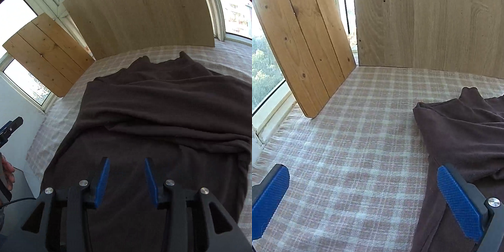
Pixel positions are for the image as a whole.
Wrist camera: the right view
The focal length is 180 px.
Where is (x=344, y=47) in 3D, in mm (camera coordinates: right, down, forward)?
(-97, -232, 490)

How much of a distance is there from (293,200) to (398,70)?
0.451m

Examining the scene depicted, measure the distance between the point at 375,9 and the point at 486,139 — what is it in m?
0.443

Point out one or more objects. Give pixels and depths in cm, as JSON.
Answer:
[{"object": "plaid blanket", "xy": [354, 136], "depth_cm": 34.8}, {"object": "garment", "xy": [501, 136], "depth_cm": 28.1}]

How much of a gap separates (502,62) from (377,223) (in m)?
0.576

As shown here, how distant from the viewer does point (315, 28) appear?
360 millimetres

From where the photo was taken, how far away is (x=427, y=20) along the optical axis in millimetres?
438

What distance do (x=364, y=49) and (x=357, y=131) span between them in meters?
0.303

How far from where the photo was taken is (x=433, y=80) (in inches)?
19.06

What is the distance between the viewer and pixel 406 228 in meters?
0.222

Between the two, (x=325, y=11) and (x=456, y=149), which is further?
(x=325, y=11)

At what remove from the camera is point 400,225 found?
0.736 feet

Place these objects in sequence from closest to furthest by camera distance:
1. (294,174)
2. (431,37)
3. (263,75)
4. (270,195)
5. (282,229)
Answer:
1. (270,195)
2. (282,229)
3. (294,174)
4. (263,75)
5. (431,37)

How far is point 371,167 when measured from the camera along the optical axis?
0.296 metres

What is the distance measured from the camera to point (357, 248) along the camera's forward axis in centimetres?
20.2

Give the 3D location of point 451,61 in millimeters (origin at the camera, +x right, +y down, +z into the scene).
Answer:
(230, -194, 499)

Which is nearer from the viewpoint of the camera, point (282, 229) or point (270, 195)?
point (270, 195)

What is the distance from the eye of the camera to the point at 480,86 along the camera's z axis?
1.506 feet
